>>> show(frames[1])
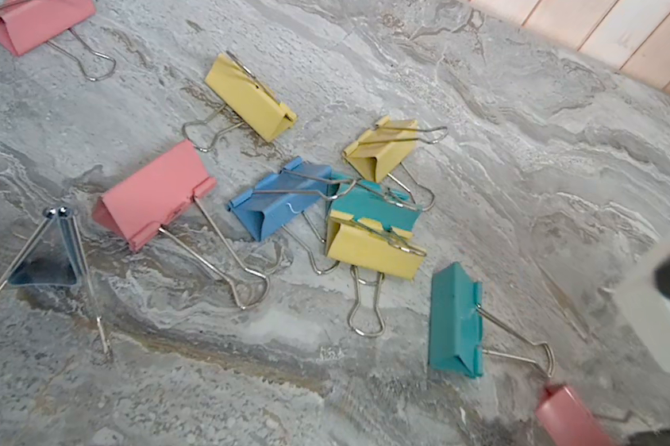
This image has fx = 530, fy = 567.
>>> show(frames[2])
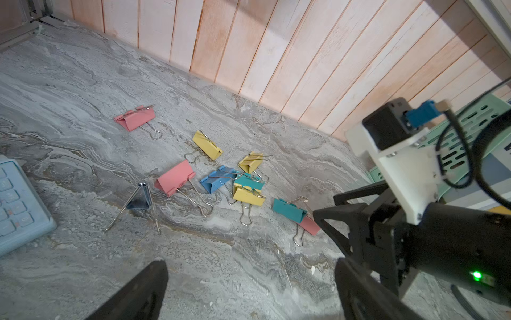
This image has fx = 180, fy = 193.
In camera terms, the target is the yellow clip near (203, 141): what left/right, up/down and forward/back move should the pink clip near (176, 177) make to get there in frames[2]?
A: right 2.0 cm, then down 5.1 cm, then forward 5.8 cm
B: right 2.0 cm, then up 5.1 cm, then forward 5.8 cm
B
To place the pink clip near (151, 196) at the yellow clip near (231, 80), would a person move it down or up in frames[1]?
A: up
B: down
A
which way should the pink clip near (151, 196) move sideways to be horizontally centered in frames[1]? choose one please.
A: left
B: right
B
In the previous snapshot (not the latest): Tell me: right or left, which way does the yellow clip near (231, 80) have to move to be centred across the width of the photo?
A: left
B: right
B
